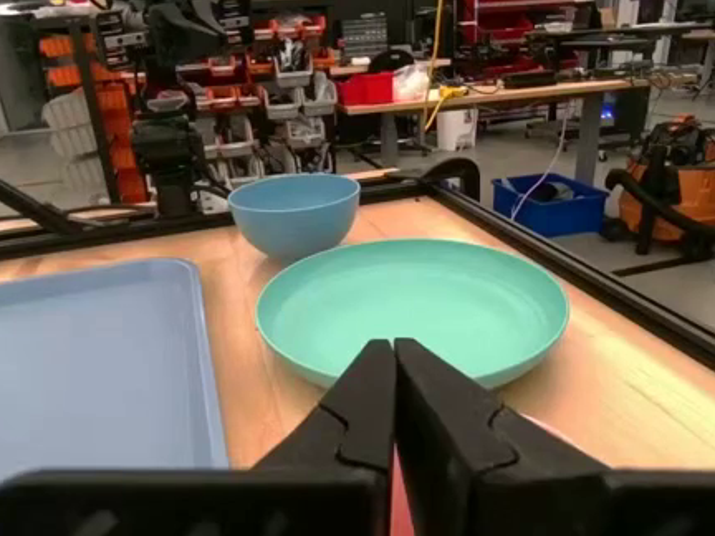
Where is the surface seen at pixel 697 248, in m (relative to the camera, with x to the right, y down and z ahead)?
(1.467, -0.083, 2.349)

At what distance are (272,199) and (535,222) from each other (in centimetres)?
220.5

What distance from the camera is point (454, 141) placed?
3708 mm

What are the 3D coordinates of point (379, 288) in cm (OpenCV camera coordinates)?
(2.1, 2.0, 52.6)

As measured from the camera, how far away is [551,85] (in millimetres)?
2692

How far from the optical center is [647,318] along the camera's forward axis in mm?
441

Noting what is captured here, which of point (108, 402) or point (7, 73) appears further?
point (7, 73)

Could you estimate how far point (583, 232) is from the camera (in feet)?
8.809

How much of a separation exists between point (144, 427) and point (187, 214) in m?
0.422

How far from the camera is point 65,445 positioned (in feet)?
1.150

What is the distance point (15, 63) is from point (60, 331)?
5.089 metres

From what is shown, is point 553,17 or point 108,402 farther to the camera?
point 553,17

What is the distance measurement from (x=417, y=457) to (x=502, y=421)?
0.058ft

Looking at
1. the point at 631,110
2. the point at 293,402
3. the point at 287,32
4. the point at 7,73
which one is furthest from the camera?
the point at 7,73

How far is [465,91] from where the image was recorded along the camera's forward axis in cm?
254.2

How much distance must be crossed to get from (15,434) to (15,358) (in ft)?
0.375

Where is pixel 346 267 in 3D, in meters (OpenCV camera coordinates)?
(-0.011, -0.001, 0.548)

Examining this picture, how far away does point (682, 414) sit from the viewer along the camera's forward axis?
1.155 feet

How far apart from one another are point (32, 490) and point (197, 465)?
0.316 m

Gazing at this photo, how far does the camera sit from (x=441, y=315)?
18.74 inches

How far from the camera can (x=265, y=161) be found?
2309 mm

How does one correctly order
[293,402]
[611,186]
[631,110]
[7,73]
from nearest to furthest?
[293,402]
[611,186]
[631,110]
[7,73]

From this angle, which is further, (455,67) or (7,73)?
(7,73)
